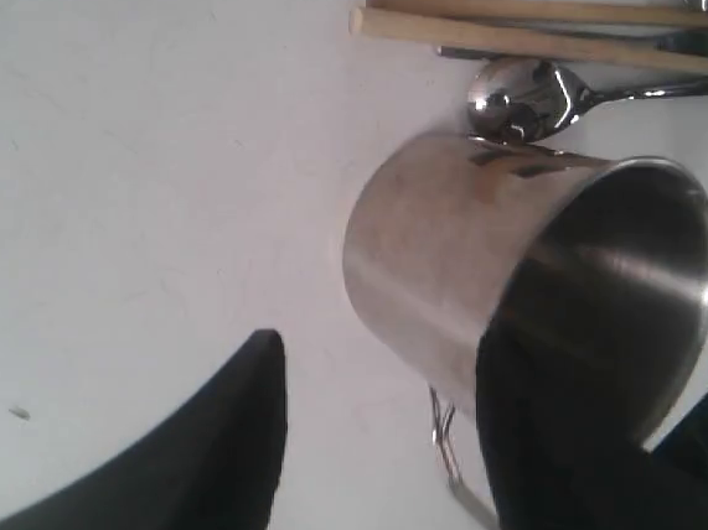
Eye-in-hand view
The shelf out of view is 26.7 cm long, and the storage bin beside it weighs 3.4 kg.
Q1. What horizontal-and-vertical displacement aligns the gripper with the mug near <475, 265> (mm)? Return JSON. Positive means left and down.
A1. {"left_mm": -23, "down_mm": -8}

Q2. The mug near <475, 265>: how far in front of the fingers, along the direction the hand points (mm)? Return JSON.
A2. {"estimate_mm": 31}

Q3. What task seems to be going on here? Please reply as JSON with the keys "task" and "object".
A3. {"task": "gripper positioned close to an object, possibly to pick it up", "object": "metal mug"}

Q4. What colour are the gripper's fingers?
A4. The gripper's fingers are black.

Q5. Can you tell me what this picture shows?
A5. A dark two-fingered gripper is close to a metal mug lying on its side on a pale surface, with a spoon and some wooden sticks nearby.

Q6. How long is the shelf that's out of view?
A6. 26.7 cm

